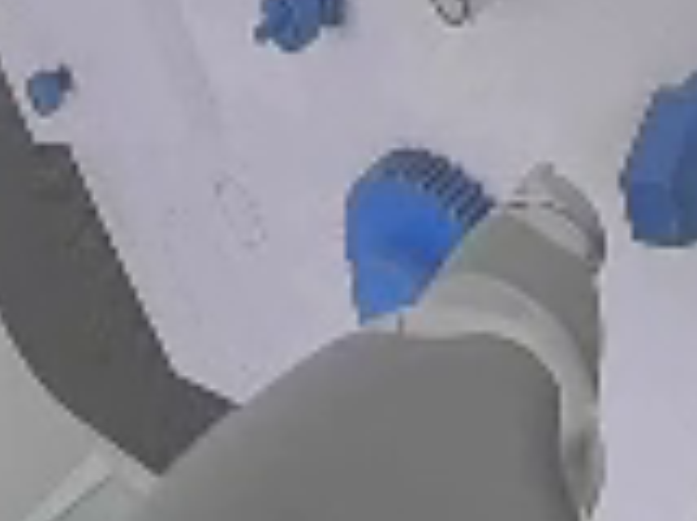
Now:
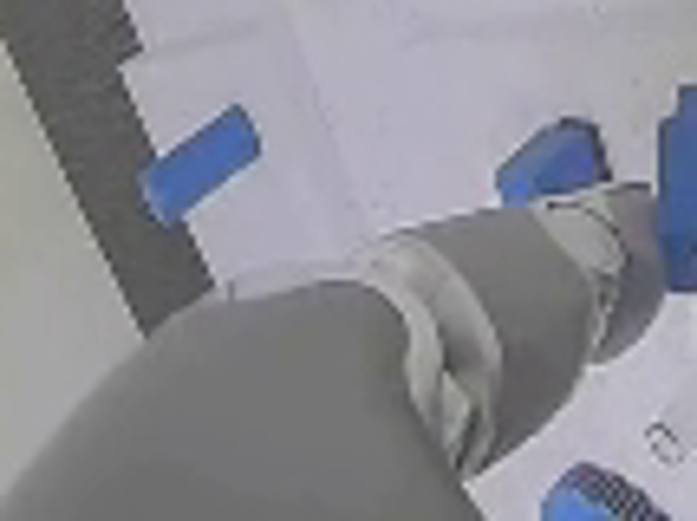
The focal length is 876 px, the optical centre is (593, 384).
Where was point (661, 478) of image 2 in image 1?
[464, 119]
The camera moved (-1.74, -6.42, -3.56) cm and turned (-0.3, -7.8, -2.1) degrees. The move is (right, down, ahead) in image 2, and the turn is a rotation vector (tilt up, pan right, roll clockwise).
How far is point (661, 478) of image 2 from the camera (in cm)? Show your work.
In image 1: (464, 119)
Lens distortion: too large to triangulate
Depth ≈ 21.5 cm
